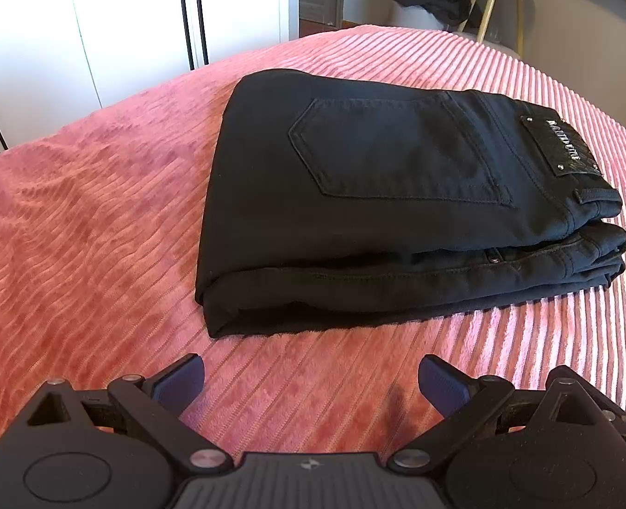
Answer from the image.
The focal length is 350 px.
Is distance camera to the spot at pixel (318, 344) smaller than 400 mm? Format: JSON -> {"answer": true}
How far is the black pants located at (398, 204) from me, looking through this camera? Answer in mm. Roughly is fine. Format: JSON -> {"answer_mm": 233}
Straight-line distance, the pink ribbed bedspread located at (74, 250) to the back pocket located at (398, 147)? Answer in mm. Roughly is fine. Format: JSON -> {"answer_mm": 278}
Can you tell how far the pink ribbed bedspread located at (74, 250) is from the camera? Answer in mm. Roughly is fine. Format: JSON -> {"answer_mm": 234}
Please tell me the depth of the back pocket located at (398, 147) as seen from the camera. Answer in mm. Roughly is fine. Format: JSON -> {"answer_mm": 271}
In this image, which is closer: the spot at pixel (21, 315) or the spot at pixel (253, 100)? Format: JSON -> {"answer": "spot at pixel (21, 315)"}
